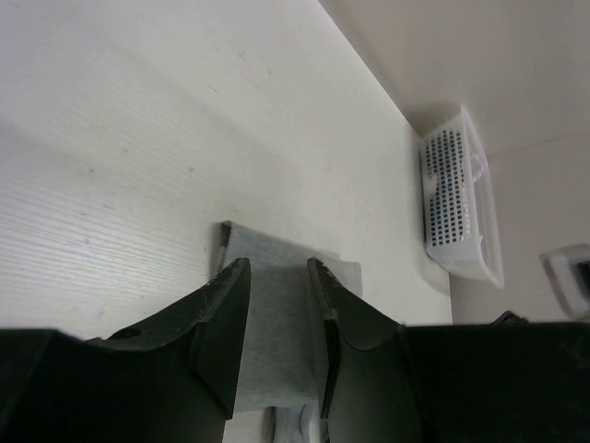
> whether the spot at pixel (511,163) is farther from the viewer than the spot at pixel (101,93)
Yes.
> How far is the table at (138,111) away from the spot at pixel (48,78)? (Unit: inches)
2.3
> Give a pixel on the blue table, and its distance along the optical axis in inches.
Blue table not visible.
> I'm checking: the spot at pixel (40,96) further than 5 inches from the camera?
Yes.
